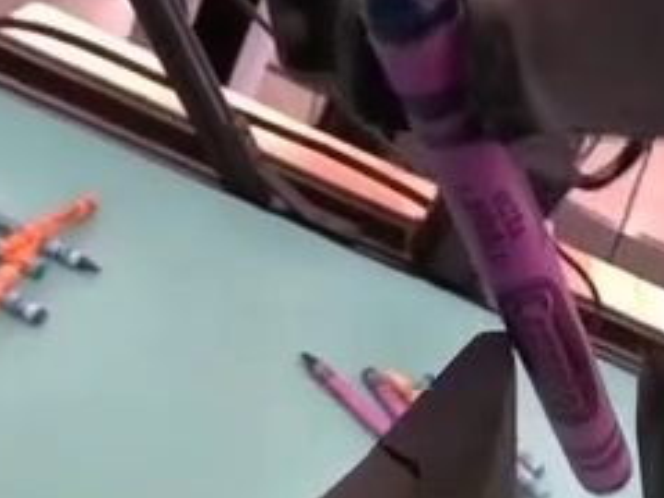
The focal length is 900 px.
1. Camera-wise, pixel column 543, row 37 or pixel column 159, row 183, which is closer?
Pixel column 543, row 37
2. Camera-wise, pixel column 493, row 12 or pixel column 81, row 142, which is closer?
Pixel column 493, row 12
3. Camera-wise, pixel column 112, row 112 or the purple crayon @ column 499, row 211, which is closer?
The purple crayon @ column 499, row 211
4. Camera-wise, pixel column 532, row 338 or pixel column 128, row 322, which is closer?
Pixel column 532, row 338
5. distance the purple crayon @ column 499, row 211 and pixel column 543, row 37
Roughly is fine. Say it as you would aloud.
Two centimetres
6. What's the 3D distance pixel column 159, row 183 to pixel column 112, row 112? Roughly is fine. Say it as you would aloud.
Seven centimetres
